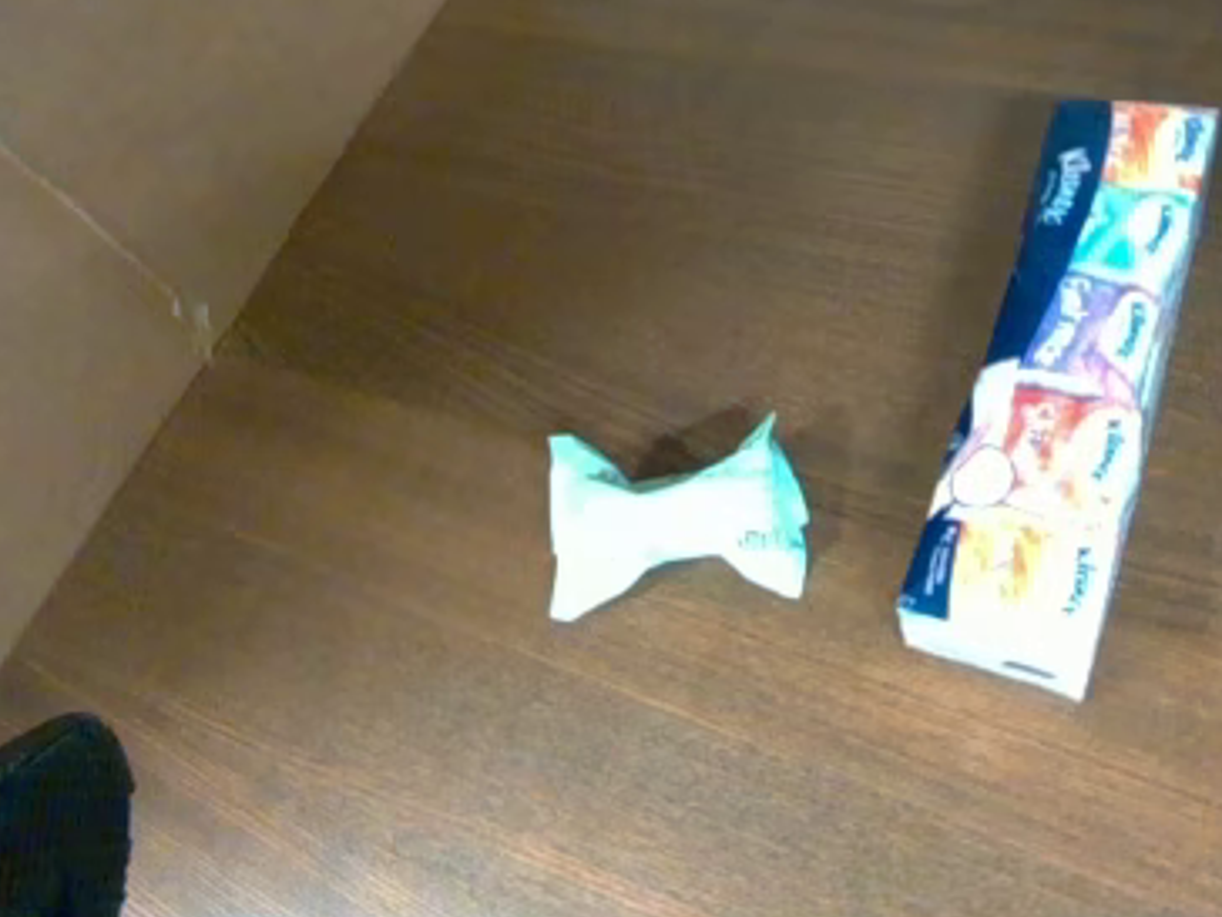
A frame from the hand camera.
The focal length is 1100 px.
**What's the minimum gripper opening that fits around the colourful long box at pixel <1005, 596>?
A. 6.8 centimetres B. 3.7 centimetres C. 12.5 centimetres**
A

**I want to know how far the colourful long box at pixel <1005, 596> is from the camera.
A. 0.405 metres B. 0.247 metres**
A

